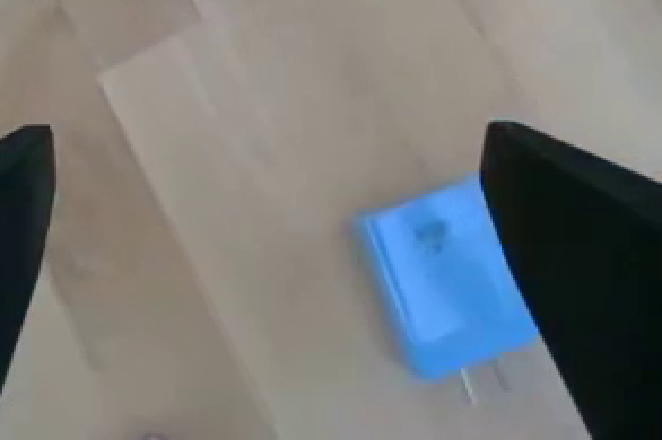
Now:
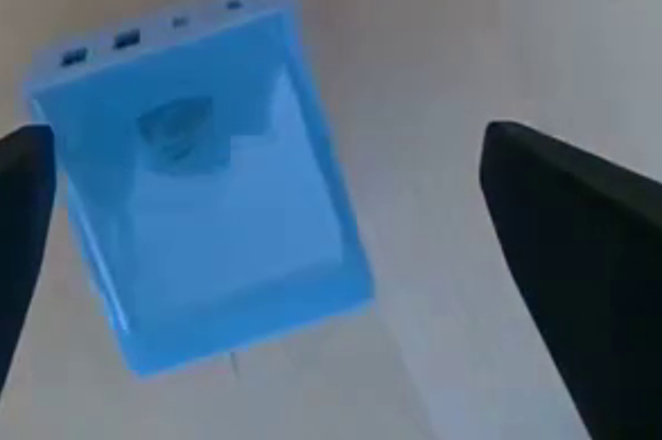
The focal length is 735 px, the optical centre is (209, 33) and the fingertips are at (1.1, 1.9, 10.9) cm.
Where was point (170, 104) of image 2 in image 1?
[431, 224]
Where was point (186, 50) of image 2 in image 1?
[436, 199]
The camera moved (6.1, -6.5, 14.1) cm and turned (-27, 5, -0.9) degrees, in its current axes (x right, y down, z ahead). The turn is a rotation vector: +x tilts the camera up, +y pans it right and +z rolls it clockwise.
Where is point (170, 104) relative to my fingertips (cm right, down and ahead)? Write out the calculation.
Match in image 1: (431, 224)
Lens distortion: small
Corrected for the turn = (431, 224) rotated by (27, -5, 0.9) degrees = (360, -127)
Shift in y = -127 - 104 = -231 px
Pixels from centre = -127 - 33 = -160 px
Depth = (focal length · move down - pixels from centre · move ahead) / shift = (735 · (-6.5) - (-160) · 14.1) / (-231) = (-4777.5 - (-2256)) / (-231) = -2521.5 / (-231) = 10.9 cm
Right of the camera = (x - centre x) · depth / focal length = (170 - 209) · 10.9 / 735 = -0.6 cm
Down from the camera = (y - centre y) · depth / focal length = (104 - 33) · 10.9 / 735 = 1.1 cm
Offset = (right, down, depth) - fingertips = (-0.6, 1.1, 10.9) - (1.1, 1.9, 10.9) = (-1.7, -0.8, 0.0) cm
Between the fingers? yes
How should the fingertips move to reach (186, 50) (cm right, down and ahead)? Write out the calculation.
Match in image 1: (436, 199)
Lens distortion: small
Corrected for the turn = (436, 199) rotated by (27, -5, 0.9) degrees = (368, -151)
Shift in y = -151 - 50 = -201 px
Pixels from centre = -151 - 33 = -184 px
Depth = (focal length · move down - pixels from centre · move ahead) / shift = (735 · (-6.5) - (-184) · 14.1) / (-201) = (-4777.5 - (-2594.4)) / (-201) = -2183.1 / (-201) = 10.9 cm
Right of the camera = (x - centre x) · depth / focal length = (186 - 209) · 10.9 / 735 = -0.3 cm
Down from the camera = (y - centre y) · depth / focal length = (50 - 33) · 10.9 / 735 = 0.3 cm
Offset = (right, down, depth) - fingertips = (-0.3, 0.3, 10.9) - (1.1, 1.9, 10.9) = (-1.4, -1.6, 0.0) cm
Between the fingers? maybe
